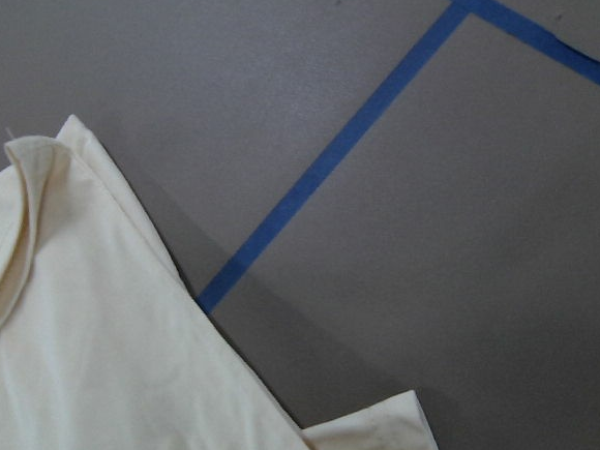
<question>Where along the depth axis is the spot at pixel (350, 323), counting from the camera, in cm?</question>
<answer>About 20.1 centimetres.</answer>
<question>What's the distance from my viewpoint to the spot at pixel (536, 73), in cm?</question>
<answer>About 20.0 centimetres.</answer>
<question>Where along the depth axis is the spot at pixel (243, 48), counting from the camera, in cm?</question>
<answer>About 24.9 centimetres.</answer>
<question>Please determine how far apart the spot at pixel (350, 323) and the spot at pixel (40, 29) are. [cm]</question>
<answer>About 26.3 centimetres.</answer>
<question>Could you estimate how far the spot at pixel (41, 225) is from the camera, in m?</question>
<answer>About 0.249 metres.</answer>
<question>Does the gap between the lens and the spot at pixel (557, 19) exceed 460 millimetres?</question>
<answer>Nope.</answer>
